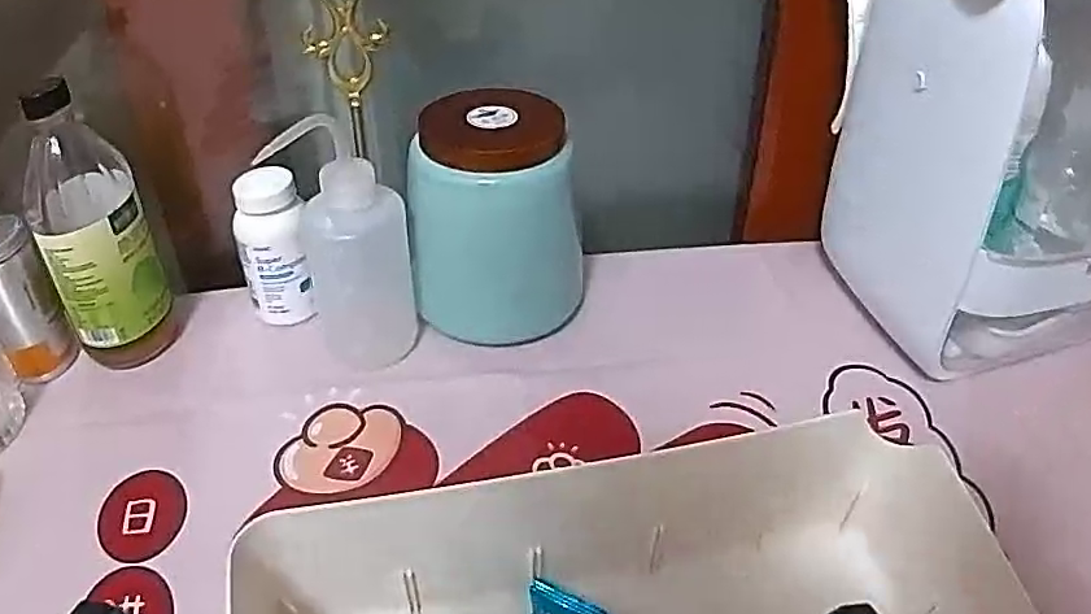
Question: Consider the teal jar. Is the white tray at column 732, row 491 to its right or its left in the image?
Answer: Right

Question: Is the teal jar too wide relative to a 0.079 m gripper opening?
Answer: Yes

Question: In the image, should the white tray at column 732, row 491 move up or down to reach the teal jar?
Answer: Up

